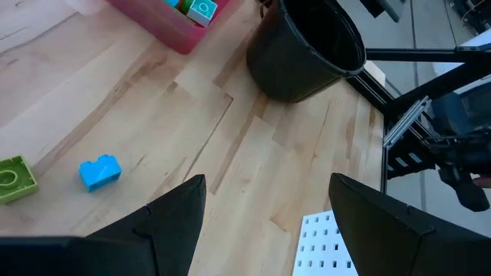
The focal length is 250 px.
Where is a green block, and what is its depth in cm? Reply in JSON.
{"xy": [18, 181], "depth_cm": 21.0}
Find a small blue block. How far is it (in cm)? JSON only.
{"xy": [100, 172], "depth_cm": 23.5}
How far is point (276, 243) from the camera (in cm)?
34.3
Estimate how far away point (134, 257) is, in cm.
5.1
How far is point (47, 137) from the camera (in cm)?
25.0
